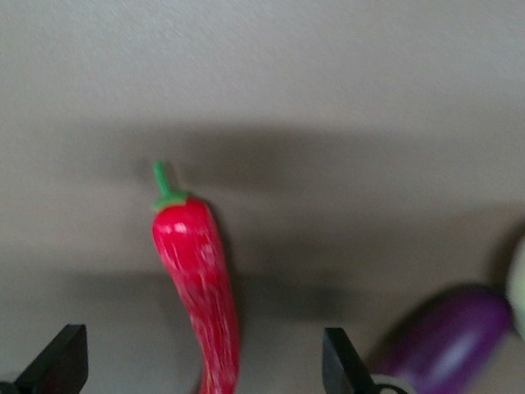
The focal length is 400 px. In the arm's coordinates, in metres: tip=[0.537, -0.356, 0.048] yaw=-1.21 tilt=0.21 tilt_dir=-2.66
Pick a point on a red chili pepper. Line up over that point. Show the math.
Red chili pepper: pixel (199, 292)
Spot straight below the gripper: (208, 290)
Offset right in the image ≈ -0.004 m
Offset up in the image ≈ 0.000 m
Image right, in the arm's axes = (cos(yaw), sin(yaw)) = (cos(-1.21), sin(-1.21)) = (0.353, -0.936)
Image up, in the arm's axes = (-sin(yaw), cos(yaw)) = (0.936, 0.353)
Move = offset right · image right + offset up · image up = -0.004 · (0.353, -0.936) + 0.000 · (0.936, 0.353) = (-0.001, 0.004) m
Target = tip + move = (0.537, -0.356) + (-0.001, 0.004) = (0.536, -0.352) m
Distance to move = √((-0.001)² + 0.004²) = 0.004 m
Lined up before the move (within 0.02 m)? 0.004 < 0.02, so yes
